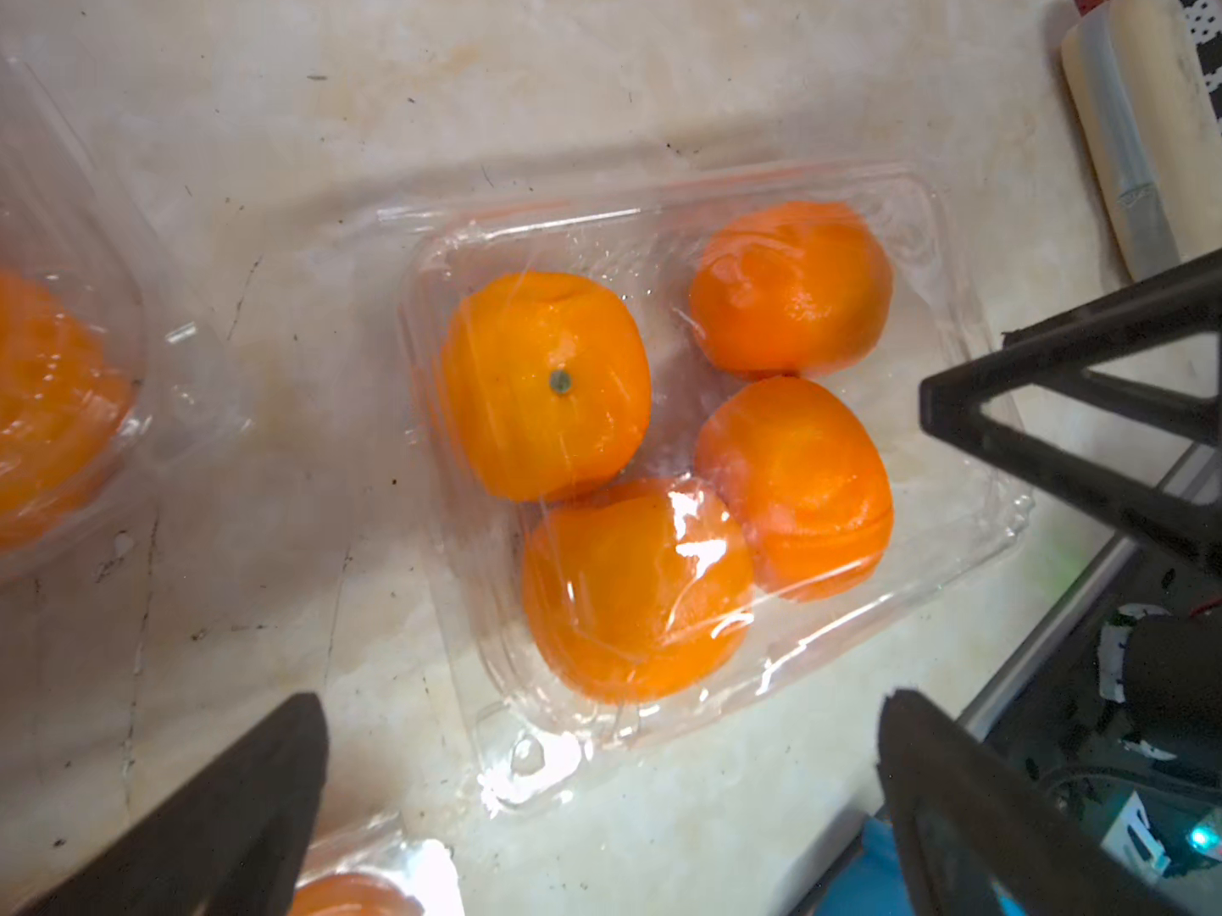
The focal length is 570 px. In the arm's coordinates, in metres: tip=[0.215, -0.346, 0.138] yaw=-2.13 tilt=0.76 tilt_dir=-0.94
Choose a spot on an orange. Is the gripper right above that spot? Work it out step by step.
Orange: at (786, 455)
Spot straight below the gripper: (486, 626)
Offset right in the image ≈ 0.086 m
Offset up in the image ≈ 0.054 m
Image right, in the arm's axes = (cos(yaw), sin(yaw)) = (cos(-2.13), sin(-2.13)) = (-0.531, -0.848)
Image up, in the arm's axes = (-sin(yaw), cos(yaw)) = (0.848, -0.531)
Move = offset right × image right + offset up × image up = 0.086 × (-0.531, -0.848) + 0.054 × (0.848, -0.531) = (0.000, -0.102) m
New position = tip + move = (0.215, -0.346) + (0.000, -0.102) = (0.215, -0.448) m
Distance to move = √(0.000² + (-0.102)²) = 0.102 m
Lined up (within 0.02 m)? 0.102 ≥ 0.02, so no
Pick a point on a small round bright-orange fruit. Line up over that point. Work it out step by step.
Small round bright-orange fruit: at (791, 282)
Spot straight below the gripper: (486, 626)
Offset right in the image ≈ 0.092 m
Offset up in the image ≈ 0.111 m
Image right, in the arm's axes = (cos(yaw), sin(yaw)) = (cos(-2.13), sin(-2.13)) = (-0.531, -0.848)
Image up, in the arm's axes = (-sin(yaw), cos(yaw)) = (0.848, -0.531)
Move = offset right × image right + offset up × image up = 0.092 × (-0.531, -0.848) + 0.111 × (0.848, -0.531) = (0.045, -0.137) m
New position = tip + move = (0.215, -0.346) + (0.045, -0.137) = (0.260, -0.483) m
Distance to move = √(0.045² + (-0.137)²) = 0.144 m
Lined up to begin with (within 0.02 m)? 0.144 ≥ 0.02, so no
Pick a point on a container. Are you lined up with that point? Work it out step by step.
Container: at (628, 240)
Spot straight below the gripper: (486, 626)
Offset right in the image ≈ 0.056 m
Offset up in the image ≈ 0.150 m
Image right, in the arm's axes = (cos(yaw), sin(yaw)) = (cos(-2.13), sin(-2.13)) = (-0.531, -0.848)
Image up, in the arm's axes = (-sin(yaw), cos(yaw)) = (0.848, -0.531)
Move = offset right × image right + offset up × image up = 0.056 × (-0.531, -0.848) + 0.150 × (0.848, -0.531) = (0.097, -0.127) m
New position = tip + move = (0.215, -0.346) + (0.097, -0.127) = (0.312, -0.473) m
Distance to move = √(0.097² + (-0.127)²) = 0.160 m
Lined up (within 0.02 m)? 0.160 ≥ 0.02, so no
